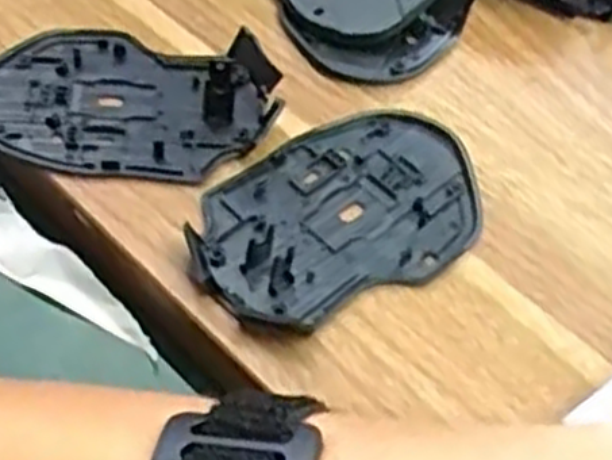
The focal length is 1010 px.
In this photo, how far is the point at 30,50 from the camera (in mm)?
388

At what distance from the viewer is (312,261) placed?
1.162 feet

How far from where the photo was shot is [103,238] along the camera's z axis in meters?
0.35

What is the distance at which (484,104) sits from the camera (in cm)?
41.3

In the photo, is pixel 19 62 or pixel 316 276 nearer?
pixel 316 276

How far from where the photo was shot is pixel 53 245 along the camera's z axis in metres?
0.36

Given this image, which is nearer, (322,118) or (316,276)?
(316,276)

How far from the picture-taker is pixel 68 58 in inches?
15.37

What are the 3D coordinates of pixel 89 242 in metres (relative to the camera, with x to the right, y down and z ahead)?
(-0.078, 0.005, 0.357)

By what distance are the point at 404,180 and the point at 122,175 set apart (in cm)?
10.5

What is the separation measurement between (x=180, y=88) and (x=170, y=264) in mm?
81

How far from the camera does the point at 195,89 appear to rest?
0.39 meters

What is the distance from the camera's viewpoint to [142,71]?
39.5cm

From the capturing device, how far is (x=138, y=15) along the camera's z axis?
416 mm

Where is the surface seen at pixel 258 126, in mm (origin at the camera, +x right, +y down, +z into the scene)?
(-19, -39, 384)

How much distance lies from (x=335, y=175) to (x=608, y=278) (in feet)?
0.34

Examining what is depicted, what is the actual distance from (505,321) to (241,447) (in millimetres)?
155

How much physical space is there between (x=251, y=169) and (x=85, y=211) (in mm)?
63

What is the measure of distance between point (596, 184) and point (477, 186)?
0.05 meters

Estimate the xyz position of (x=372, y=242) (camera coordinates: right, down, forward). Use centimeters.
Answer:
(2.3, 0.4, 36.0)
